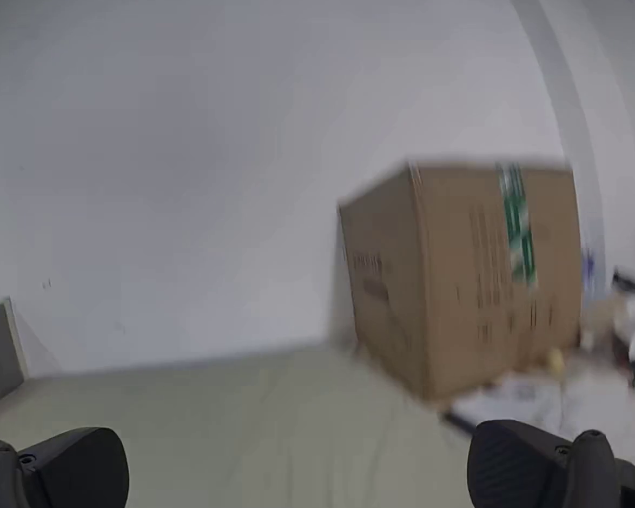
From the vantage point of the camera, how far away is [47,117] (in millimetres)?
961

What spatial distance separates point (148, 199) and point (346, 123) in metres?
0.84

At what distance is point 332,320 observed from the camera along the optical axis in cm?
117.5

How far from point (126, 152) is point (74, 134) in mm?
305

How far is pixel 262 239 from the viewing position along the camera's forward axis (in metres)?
1.13

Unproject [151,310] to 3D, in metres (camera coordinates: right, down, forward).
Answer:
(-0.638, 0.208, 1.053)

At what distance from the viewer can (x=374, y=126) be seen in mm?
1214

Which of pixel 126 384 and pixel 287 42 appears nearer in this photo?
pixel 126 384

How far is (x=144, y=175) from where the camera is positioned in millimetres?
1055

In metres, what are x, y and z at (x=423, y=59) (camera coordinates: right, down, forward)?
(0.524, -0.945, 1.262)

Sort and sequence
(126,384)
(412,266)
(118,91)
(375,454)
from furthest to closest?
(118,91) > (126,384) > (412,266) > (375,454)

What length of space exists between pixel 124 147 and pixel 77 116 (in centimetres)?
32.9

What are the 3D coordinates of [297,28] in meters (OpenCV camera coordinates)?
(-0.068, -1.019, 1.159)

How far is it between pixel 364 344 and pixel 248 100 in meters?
1.06

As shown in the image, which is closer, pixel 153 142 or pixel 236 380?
pixel 236 380

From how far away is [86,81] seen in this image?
3.268 ft

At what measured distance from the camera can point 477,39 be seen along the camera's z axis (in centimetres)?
133.0

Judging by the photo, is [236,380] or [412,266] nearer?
[412,266]

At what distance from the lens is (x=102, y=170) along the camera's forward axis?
1021mm

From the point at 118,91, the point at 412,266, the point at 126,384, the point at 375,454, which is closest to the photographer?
the point at 375,454

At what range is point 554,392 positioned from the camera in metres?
0.51

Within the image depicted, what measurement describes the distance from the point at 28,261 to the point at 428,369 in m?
1.56

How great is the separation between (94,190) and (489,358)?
144.1 cm
